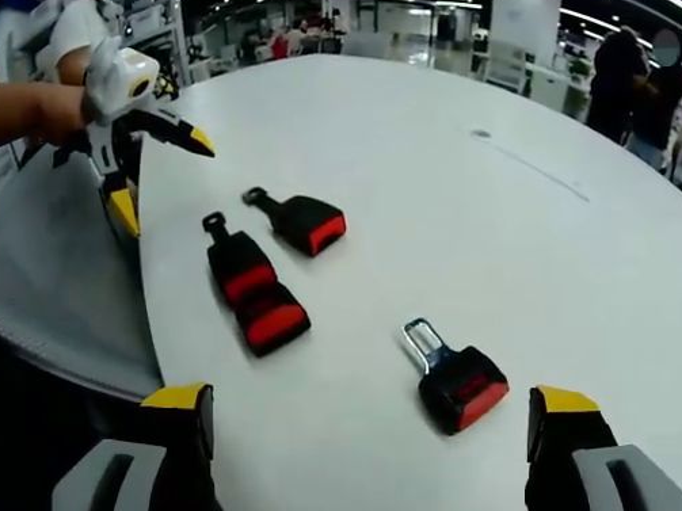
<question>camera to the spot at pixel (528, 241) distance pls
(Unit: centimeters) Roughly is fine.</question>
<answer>28</answer>
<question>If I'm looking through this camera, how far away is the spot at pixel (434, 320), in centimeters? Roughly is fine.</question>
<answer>23</answer>
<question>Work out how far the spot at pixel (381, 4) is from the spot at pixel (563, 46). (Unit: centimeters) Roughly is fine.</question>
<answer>303</answer>
